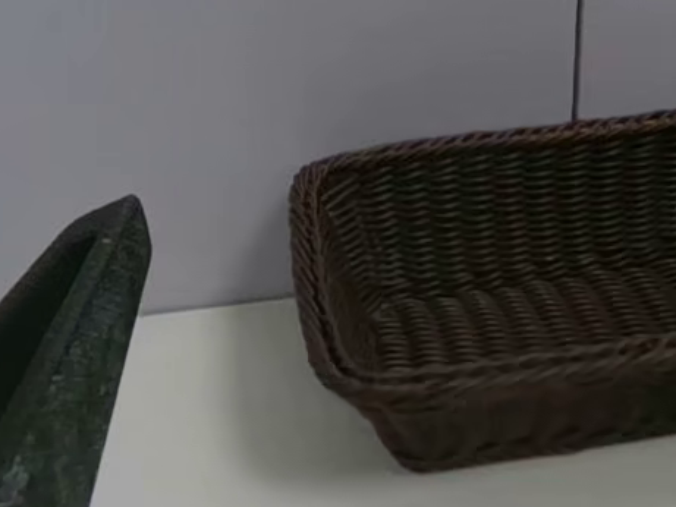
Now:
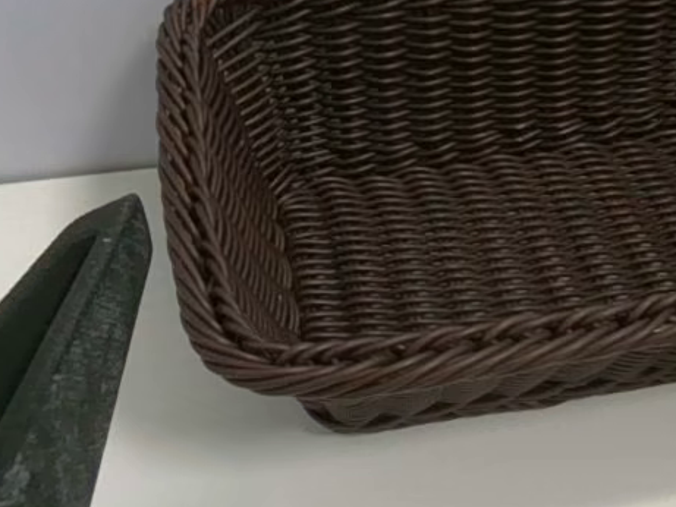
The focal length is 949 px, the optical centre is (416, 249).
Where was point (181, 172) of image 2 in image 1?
[306, 273]
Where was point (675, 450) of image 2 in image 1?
[670, 482]
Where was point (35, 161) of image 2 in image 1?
[196, 295]
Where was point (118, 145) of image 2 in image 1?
[258, 283]
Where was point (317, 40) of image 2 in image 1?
[397, 197]
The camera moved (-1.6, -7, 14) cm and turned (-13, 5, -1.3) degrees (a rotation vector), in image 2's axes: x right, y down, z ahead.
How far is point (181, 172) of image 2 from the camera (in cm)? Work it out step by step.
Match in image 1: (306, 273)
Lens distortion: small
Without the rotation = (306, 273) rotated by (13, -5, 1.3) degrees = (219, 50)
Disparity in y = 50 - 172 = -122 px
Pixels from centre = 50 - 249 = -199 px
Depth = (focal length * move down - pixels from centre * move ahead) / disparity = (949 * (-7) - (-199) * 14) / (-122) = (-6643 - (-2786)) / (-122) = -3857 / (-122) = 31.6 cm
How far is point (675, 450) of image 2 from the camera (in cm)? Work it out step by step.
Match in image 1: (670, 482)
Lens distortion: small
Without the rotation = (670, 482) rotated by (13, -5, 1.3) degrees = (574, 264)
Disparity in y = 264 - 450 = -186 px
Pixels from centre = 264 - 249 = 15 px
Depth = (focal length * move down - pixels from centre * move ahead) / disparity = (949 * (-7) - 15 * 14) / (-186) = (-6643 - 210) / (-186) = -6853 / (-186) = 36.8 cm
